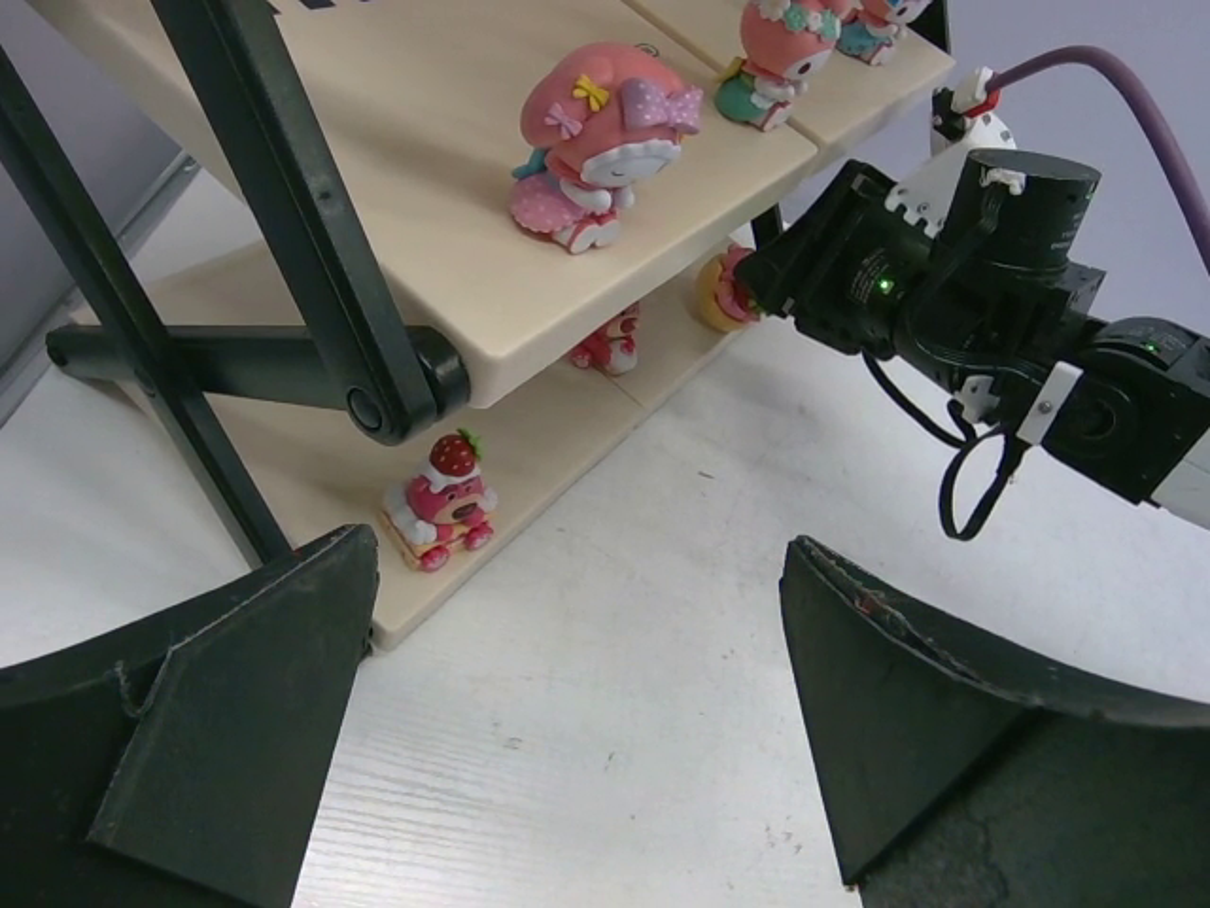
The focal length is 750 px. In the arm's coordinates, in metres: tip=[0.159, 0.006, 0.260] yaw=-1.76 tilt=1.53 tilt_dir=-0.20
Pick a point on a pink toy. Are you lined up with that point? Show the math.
Pink toy: at (607, 122)
Where the gripper would land if lowered straight down: (396, 801)
Gap right in the picture ≈ -0.008 m, ignoring height (the point only appears right of the landing spot because of the viewpoint)
Gap up in the picture ≈ 0.094 m
Picture right, in the arm's axes = (cos(yaw), sin(yaw)) = (cos(-1.76), sin(-1.76)) = (-0.188, -0.982)
Picture up, in the arm's axes = (-sin(yaw), cos(yaw)) = (0.982, -0.188)
Move = gap right × picture right + gap up × picture up = -0.008 × (-0.188, -0.982) + 0.094 × (0.982, -0.188) = (0.094, -0.010) m
Target = tip + move = (0.159, 0.006) + (0.094, -0.010) = (0.253, -0.004) m
Length of the move = √(0.094² + (-0.010)²) = 0.095 m
Lined up (within 0.02 m)? 0.095 ≥ 0.02, so no
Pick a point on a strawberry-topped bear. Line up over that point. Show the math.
Strawberry-topped bear: at (435, 511)
Where the gripper would land if lowered straight down: (396, 801)
Gap right in the picture ≈ -0.012 m, ignoring height (the point only appears right of the landing spot because of the viewpoint)
Gap up in the picture ≈ 0.114 m
Picture right, in the arm's axes = (cos(yaw), sin(yaw)) = (cos(-1.76), sin(-1.76)) = (-0.188, -0.982)
Picture up, in the arm's axes = (-sin(yaw), cos(yaw)) = (0.982, -0.188)
Move = gap right × picture right + gap up × picture up = -0.012 × (-0.188, -0.982) + 0.114 × (0.982, -0.188) = (0.114, -0.010) m
Target = tip + move = (0.159, 0.006) + (0.114, -0.010) = (0.273, -0.004) m
Length of the move = √(0.114² + (-0.010)²) = 0.114 m
Lined up to begin with (within 0.02 m)? 0.114 ≥ 0.02, so no
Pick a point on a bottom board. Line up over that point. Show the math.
Bottom board: at (322, 473)
Where the gripper would land if lowered straight down: (396, 801)
Gap right in the picture ≈ -0.067 m
Gap up in the picture ≈ 0.145 m
Picture right, in the arm's axes = (cos(yaw), sin(yaw)) = (cos(-1.76), sin(-1.76)) = (-0.188, -0.982)
Picture up, in the arm's axes = (-sin(yaw), cos(yaw)) = (0.982, -0.188)
Move = gap right × picture right + gap up × picture up = -0.067 × (-0.188, -0.982) + 0.145 × (0.982, -0.188) = (0.155, 0.039) m
Target = tip + move = (0.159, 0.006) + (0.155, 0.039) = (0.314, 0.045) m
Length of the move = √(0.155² + 0.039²) = 0.160 m
Lined up to begin with (within 0.02 m)? 0.160 ≥ 0.02, so no
